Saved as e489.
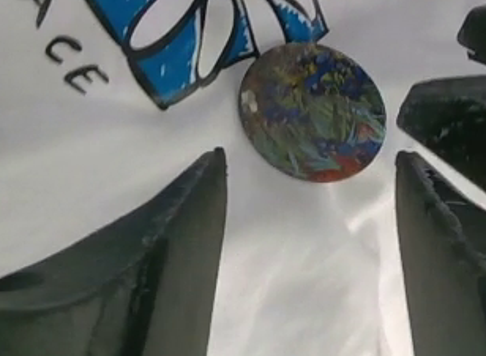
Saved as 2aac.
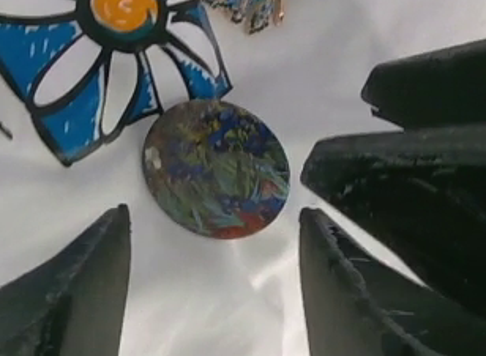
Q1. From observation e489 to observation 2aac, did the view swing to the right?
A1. yes

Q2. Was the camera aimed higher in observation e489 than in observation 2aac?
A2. no

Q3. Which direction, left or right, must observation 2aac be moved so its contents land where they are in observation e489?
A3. right

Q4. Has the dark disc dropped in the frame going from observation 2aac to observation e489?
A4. no

